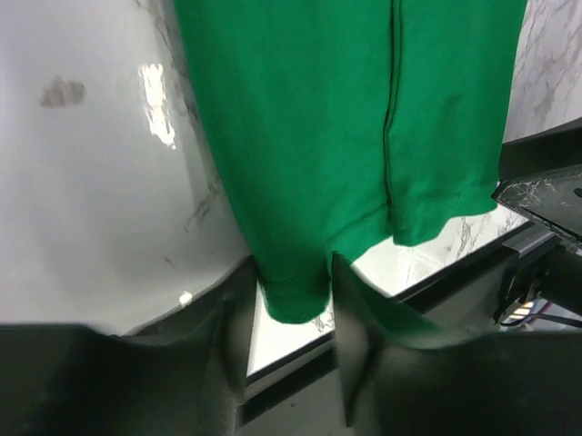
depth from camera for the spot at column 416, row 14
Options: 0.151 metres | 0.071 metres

0.151 metres

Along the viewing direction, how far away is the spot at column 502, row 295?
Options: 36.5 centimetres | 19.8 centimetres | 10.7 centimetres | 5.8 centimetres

36.5 centimetres

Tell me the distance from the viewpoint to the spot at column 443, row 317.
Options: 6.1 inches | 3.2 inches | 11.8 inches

11.8 inches

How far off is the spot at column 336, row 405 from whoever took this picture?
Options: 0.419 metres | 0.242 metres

0.242 metres

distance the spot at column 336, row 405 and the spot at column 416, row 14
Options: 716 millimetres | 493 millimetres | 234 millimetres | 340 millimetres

234 millimetres

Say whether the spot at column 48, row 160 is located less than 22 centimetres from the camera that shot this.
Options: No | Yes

Yes

